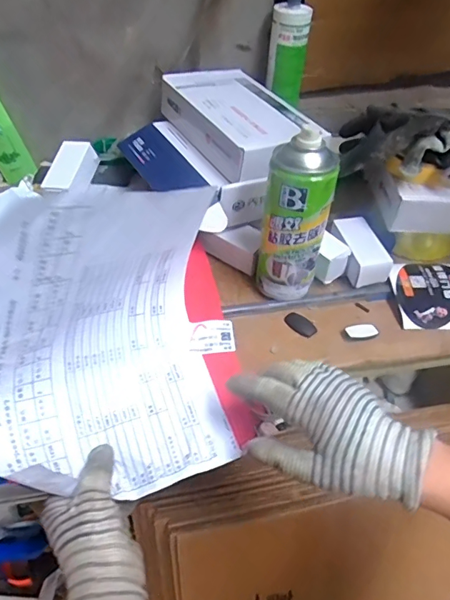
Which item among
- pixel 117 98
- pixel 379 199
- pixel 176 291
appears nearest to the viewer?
pixel 176 291

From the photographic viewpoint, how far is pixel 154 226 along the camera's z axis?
39.2 cm

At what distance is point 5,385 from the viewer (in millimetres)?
367

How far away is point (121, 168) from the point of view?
0.620 metres

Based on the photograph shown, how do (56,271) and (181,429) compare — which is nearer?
(56,271)

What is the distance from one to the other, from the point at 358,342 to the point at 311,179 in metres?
0.183

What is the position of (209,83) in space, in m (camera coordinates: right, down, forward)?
(-0.020, -0.278, 0.589)

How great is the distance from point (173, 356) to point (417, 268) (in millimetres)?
318

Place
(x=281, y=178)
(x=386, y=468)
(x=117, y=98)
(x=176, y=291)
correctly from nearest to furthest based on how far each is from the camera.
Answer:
(x=386, y=468), (x=281, y=178), (x=176, y=291), (x=117, y=98)

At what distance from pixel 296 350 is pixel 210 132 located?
0.261 meters

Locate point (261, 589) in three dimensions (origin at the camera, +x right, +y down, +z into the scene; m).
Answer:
(0.071, 0.569, 0.902)

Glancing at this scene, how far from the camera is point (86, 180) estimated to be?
60.5 centimetres

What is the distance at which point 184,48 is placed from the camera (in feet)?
1.950

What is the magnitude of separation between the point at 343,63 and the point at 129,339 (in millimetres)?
619

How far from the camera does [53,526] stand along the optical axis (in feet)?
1.108

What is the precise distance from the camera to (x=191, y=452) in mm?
393

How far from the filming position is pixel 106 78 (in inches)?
24.65

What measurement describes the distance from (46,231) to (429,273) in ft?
1.435

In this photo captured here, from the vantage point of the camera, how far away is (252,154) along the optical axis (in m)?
0.480

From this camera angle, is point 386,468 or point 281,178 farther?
point 281,178

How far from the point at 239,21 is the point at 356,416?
526mm

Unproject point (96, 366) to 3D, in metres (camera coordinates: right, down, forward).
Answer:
(-0.117, 0.060, 0.418)
